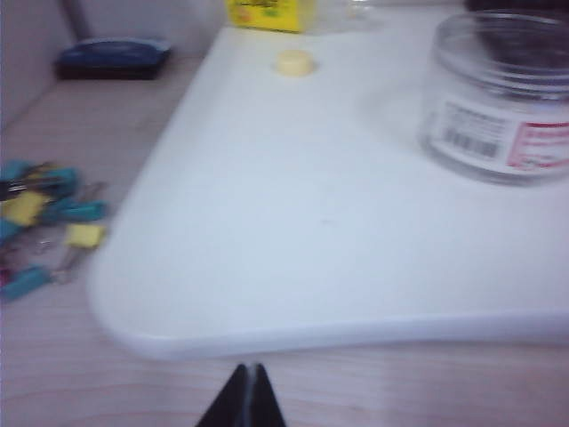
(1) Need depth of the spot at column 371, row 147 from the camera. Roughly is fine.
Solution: 27 centimetres.
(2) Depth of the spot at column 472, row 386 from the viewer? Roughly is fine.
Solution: 21 centimetres.
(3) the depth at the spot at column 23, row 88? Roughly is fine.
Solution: 46 centimetres.
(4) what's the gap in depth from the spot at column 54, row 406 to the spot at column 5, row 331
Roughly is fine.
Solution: 4 centimetres.
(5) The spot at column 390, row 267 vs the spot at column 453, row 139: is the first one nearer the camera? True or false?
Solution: True.
